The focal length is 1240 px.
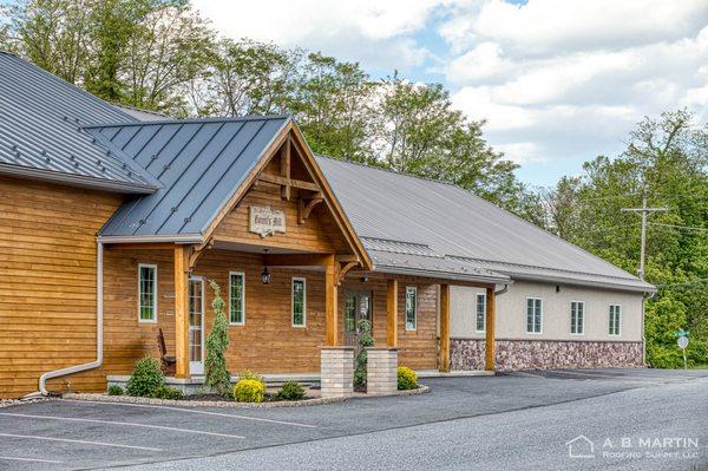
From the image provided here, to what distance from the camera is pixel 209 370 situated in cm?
2231

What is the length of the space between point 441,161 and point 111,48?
19.0 metres

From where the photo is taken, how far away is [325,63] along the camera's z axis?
193ft

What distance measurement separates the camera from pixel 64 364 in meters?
22.5

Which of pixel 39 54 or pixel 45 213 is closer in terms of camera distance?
pixel 45 213

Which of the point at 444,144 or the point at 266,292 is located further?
the point at 444,144

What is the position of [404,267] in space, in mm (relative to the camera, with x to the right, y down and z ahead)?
(1195, 759, 29500)

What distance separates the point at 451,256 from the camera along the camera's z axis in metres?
34.7

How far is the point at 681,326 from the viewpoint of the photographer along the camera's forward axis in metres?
60.1

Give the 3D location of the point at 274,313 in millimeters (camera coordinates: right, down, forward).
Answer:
(-1853, 1812, 28797)

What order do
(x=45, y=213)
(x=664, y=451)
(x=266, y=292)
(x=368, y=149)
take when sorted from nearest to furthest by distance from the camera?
(x=664, y=451)
(x=45, y=213)
(x=266, y=292)
(x=368, y=149)

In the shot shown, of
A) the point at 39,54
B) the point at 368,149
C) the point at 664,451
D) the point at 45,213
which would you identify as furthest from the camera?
the point at 368,149

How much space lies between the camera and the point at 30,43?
49.4 meters

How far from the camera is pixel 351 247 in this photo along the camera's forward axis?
2614cm

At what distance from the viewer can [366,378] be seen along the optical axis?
1010 inches

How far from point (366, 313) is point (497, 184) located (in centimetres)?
3382

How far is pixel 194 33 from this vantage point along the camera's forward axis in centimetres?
5447

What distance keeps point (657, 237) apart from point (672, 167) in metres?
7.30

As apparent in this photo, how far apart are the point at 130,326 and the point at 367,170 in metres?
19.4

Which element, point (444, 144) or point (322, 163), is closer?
point (322, 163)

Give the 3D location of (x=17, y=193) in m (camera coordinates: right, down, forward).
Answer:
(-5.85, -0.74, 21.48)

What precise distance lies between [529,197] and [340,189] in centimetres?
3934

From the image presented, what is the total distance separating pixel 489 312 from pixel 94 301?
14387 mm
